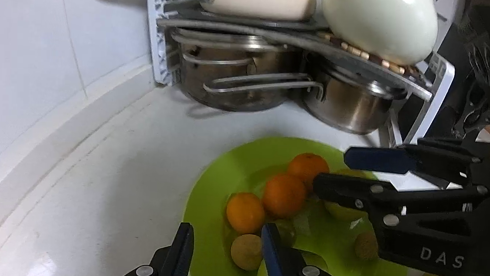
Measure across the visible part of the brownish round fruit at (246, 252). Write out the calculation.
Actual size ~ 2.8 cm
Edge pixels: (246, 234), (246, 271)
Apparent size = 271 - 234 = 37 px
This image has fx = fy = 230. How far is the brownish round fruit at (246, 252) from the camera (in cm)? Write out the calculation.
Distance from the camera = focal length * actual size / apparent size = 230 * 2.8 / 37 = 17.4 cm
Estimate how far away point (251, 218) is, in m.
0.176
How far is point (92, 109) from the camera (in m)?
0.266
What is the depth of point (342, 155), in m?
0.245
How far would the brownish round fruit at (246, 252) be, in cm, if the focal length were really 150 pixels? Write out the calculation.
Distance from the camera = focal length * actual size / apparent size = 150 * 2.8 / 37 = 11.4 cm
